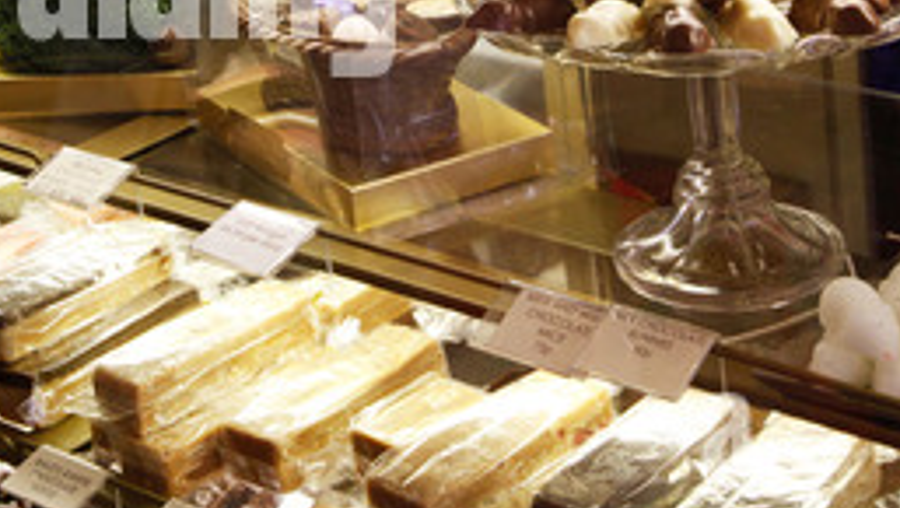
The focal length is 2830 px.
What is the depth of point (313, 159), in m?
1.925
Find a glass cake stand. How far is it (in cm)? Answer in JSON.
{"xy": [730, 183], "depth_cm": 177.6}
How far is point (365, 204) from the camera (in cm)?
187.6
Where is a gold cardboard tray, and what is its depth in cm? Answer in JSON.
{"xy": [386, 194], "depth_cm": 188.0}
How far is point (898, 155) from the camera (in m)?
1.862
